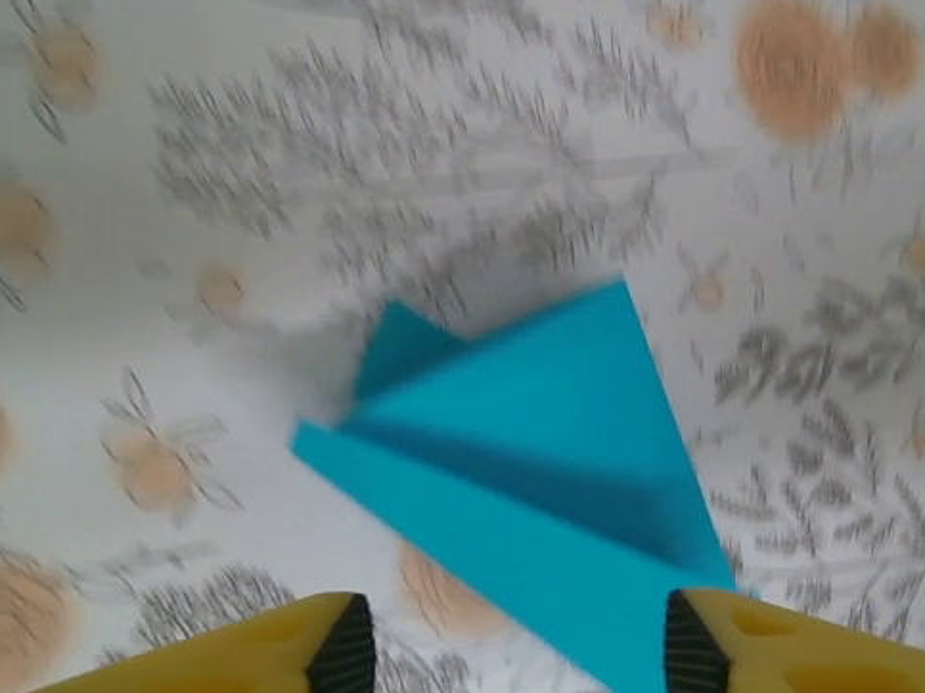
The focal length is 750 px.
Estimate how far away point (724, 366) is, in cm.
21.9
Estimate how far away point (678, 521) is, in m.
0.198
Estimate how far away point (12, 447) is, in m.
0.150
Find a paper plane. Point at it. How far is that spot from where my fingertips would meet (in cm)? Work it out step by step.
Where the fingertips would meet: at (518, 622), depth ≈ 9.4 cm
Paper plane: at (521, 452), depth ≈ 17.9 cm
Forward = object depth − fingertip depth = 17.9 − 9.4 = 8.5 cm
Right of the fingertips ≈ 0.2 cm
Down from the fingertips ≈ -1.0 cm
Straight-line distance = √(forward² + right² + down²) = √(8.5² + 0.2² + (-1.0)²) = 8.6 cm
